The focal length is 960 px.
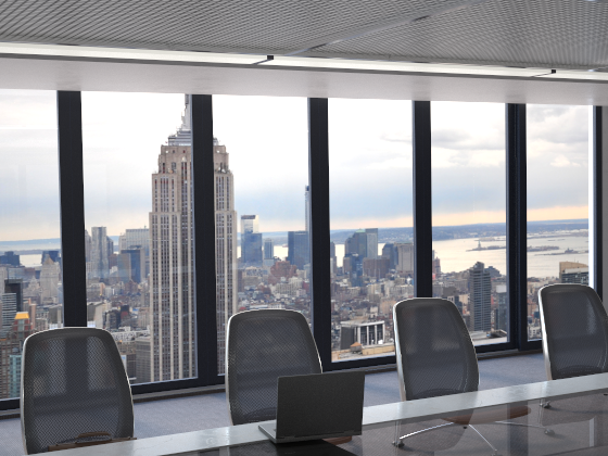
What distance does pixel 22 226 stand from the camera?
7507 mm

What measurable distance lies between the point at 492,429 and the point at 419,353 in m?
0.95

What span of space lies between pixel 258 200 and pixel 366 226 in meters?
1.15

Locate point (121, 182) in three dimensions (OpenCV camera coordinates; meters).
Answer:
(-1.51, -0.37, 7.89)

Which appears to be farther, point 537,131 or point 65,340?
point 537,131

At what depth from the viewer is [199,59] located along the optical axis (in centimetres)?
507

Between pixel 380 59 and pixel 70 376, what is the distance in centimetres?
188

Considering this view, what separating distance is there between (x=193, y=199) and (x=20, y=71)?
2.37 m

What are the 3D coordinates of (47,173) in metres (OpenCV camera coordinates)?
(-2.04, -0.44, 7.59)

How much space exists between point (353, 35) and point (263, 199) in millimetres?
5214

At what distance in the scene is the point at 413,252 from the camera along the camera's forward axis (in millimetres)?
9336

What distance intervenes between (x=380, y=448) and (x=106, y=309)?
4.54m

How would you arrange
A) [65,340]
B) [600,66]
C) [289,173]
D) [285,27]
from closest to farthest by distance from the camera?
1. [285,27]
2. [65,340]
3. [600,66]
4. [289,173]

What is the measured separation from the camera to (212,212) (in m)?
8.28

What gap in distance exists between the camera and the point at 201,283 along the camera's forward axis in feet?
27.1

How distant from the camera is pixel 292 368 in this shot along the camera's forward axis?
15.2ft

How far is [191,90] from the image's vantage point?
7636mm

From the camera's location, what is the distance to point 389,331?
30.3 ft

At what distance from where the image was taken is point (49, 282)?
25.0 ft

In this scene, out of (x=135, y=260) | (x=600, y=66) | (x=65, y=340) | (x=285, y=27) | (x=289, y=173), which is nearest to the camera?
(x=285, y=27)

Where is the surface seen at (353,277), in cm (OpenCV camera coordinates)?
(46, 46, 902)

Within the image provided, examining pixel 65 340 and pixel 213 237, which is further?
pixel 213 237

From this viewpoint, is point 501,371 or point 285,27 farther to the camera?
point 501,371
